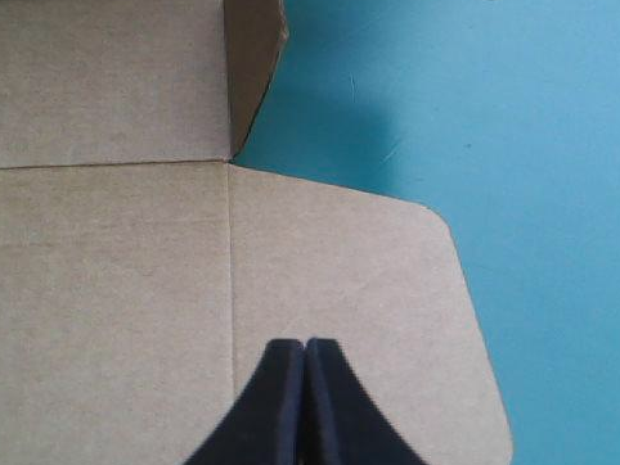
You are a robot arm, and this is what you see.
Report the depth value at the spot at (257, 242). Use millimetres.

about 273 mm

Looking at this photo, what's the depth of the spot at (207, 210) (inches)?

about 11.1 in

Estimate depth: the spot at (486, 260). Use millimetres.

about 280 mm

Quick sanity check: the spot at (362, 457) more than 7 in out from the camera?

no

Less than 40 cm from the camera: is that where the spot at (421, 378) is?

yes

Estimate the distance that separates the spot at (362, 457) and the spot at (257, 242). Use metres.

about 0.197 m

